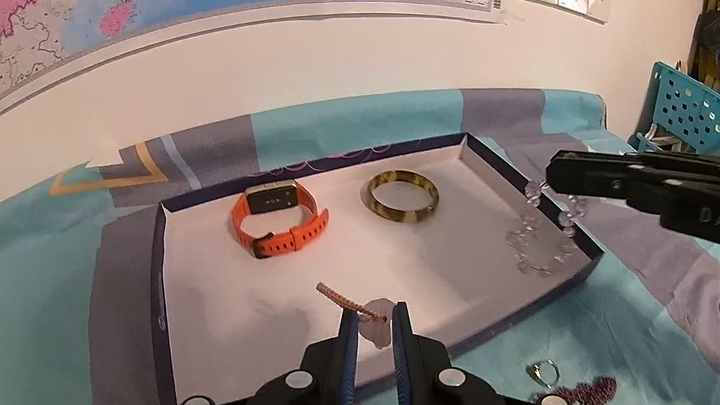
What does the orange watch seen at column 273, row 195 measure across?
The real width of the orange watch seen at column 273, row 195 is roughly 6.8 centimetres.
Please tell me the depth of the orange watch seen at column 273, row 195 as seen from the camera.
The orange watch seen at column 273, row 195 appears at a camera distance of 25.8 centimetres.
